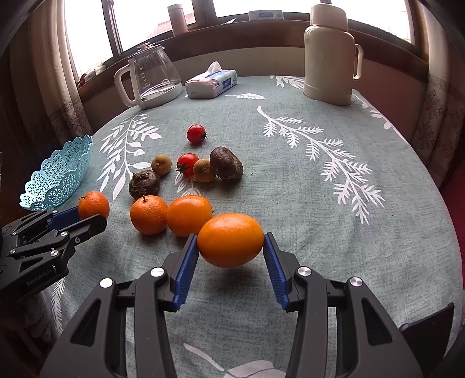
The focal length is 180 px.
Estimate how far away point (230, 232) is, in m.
0.105
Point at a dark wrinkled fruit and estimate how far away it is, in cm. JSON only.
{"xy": [226, 166], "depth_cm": 17.6}
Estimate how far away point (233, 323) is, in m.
0.100
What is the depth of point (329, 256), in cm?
12.4
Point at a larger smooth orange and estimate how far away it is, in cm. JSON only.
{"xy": [230, 240], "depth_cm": 10.3}
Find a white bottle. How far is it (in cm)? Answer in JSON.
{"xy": [322, 57], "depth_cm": 25.7}
